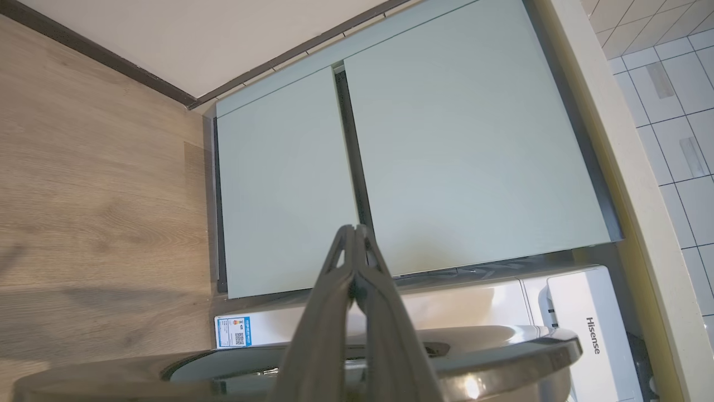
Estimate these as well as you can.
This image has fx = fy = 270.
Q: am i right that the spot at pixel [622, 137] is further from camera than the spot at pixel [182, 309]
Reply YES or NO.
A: NO
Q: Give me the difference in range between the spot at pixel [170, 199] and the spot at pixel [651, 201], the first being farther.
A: approximately 35.5 cm
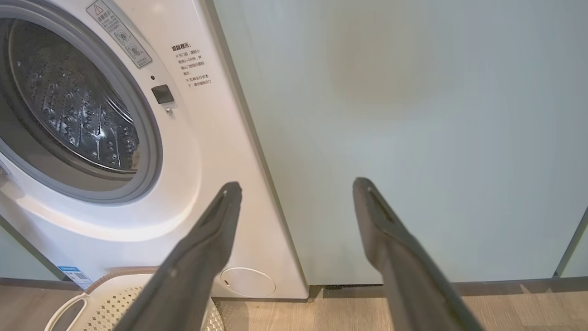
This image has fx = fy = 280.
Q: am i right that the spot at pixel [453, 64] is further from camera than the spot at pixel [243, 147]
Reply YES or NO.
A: NO
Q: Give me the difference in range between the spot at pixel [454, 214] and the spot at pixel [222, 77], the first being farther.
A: approximately 7.9 cm
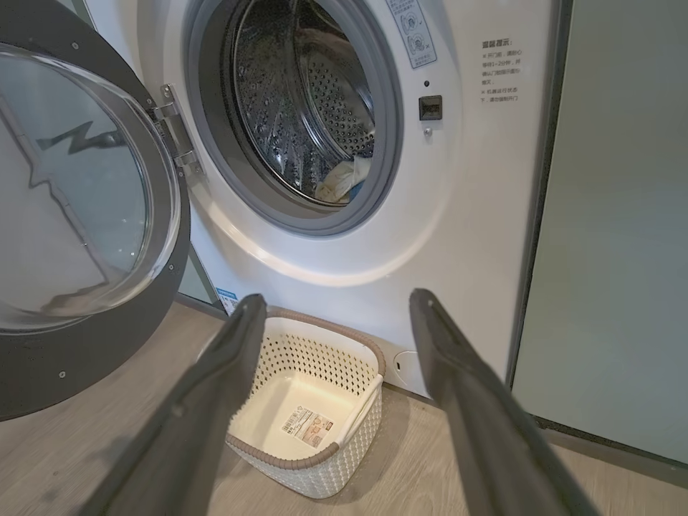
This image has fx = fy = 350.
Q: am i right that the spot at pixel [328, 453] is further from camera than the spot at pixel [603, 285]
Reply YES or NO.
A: YES
